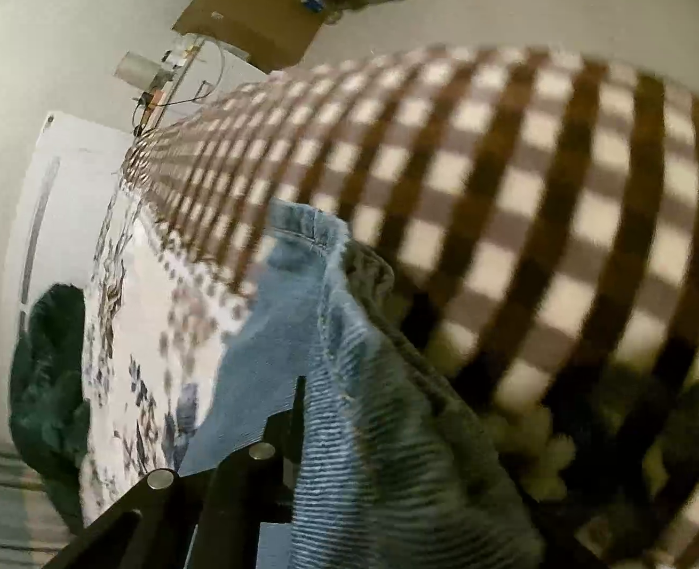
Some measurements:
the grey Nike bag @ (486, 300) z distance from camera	no grey Nike bag visible
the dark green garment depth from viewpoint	35.2 in
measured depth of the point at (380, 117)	6.0 in
